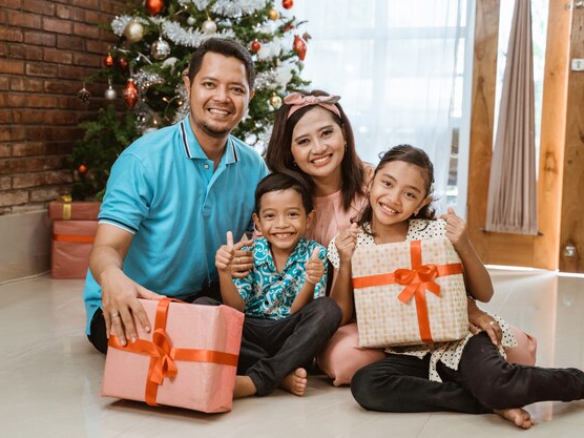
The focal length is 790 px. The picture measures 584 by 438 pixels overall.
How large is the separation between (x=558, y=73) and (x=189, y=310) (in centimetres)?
325

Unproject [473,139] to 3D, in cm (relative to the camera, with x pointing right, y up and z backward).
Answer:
(107, 47, -468)

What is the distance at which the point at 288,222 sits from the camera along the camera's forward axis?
2.40 m

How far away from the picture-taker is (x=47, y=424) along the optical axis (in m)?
2.01

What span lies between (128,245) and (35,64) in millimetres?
2109

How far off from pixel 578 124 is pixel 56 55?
2.89 m

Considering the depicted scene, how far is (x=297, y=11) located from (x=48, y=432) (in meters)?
3.58

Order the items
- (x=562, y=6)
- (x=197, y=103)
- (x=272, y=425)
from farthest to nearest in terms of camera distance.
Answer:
(x=562, y=6) → (x=197, y=103) → (x=272, y=425)

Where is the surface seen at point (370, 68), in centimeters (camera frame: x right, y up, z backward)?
(48, 92, -485)

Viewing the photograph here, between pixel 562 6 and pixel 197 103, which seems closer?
pixel 197 103

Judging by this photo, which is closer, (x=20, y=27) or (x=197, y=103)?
(x=197, y=103)

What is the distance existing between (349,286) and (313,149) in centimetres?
49

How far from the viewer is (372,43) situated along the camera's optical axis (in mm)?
4822

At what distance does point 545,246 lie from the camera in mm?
4657

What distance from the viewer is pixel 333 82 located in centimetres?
494

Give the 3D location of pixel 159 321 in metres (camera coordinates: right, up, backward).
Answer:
(-0.34, -0.26, -2.01)

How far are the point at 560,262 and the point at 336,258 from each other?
262 cm

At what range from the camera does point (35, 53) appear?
13.3 ft

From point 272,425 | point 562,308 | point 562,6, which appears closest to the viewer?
point 272,425

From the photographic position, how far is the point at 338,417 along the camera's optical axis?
208 centimetres

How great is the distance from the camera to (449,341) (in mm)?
2192

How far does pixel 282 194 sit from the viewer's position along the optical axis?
7.93 feet

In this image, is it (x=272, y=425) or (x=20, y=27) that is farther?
(x=20, y=27)
